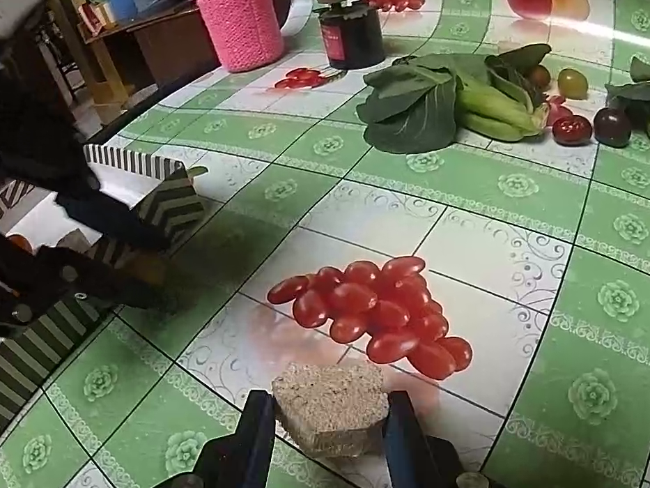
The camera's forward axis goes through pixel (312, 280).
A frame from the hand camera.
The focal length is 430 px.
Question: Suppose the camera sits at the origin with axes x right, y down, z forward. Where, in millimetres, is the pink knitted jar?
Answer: -91, -288, 374

